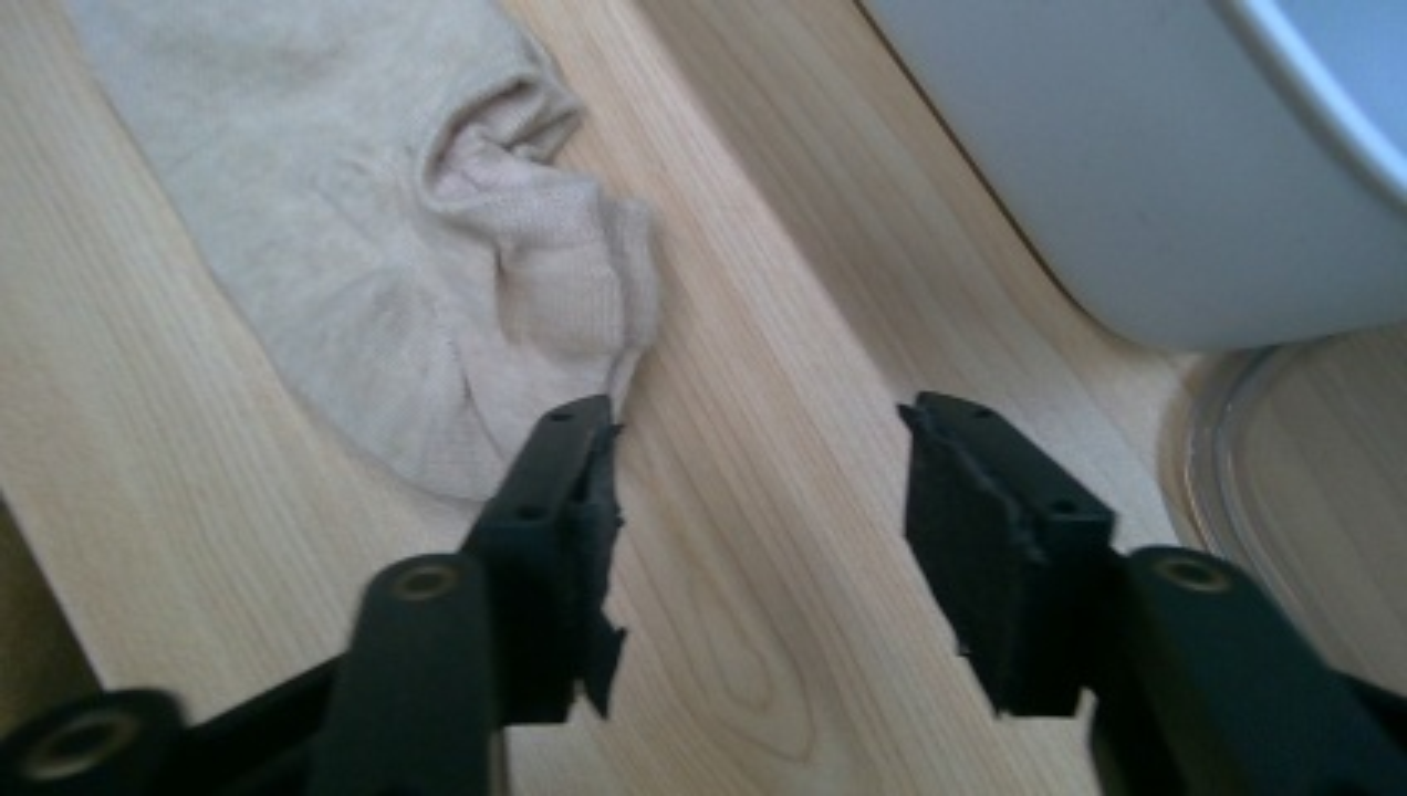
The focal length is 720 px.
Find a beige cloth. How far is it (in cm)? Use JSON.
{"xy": [433, 266], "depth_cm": 16.3}
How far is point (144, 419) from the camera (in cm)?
15.7
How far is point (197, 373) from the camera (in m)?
0.159
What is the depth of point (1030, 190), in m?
0.148
